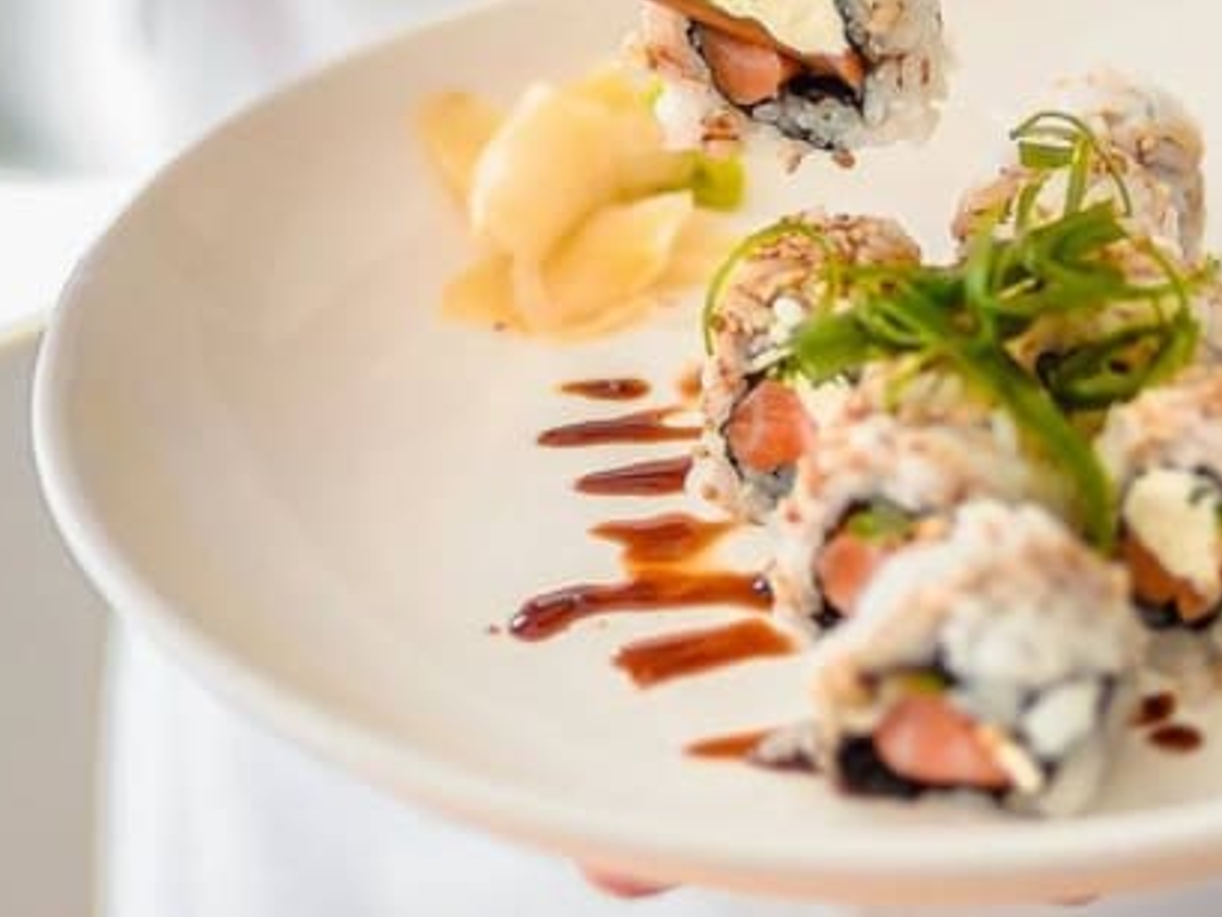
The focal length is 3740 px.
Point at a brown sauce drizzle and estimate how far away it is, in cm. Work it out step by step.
Location: (634, 598)
Opposite edges: (509, 622), (769, 586)
Apparent span = √((769 - 509)² + (622 - 586)²) = 262 px
True span ≈ 3.5 cm
Depth = focal length · true span / apparent span = 3740 · 3.5 / 262 = 50.0 cm
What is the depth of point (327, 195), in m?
0.573
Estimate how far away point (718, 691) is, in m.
0.476
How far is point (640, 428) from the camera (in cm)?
53.4
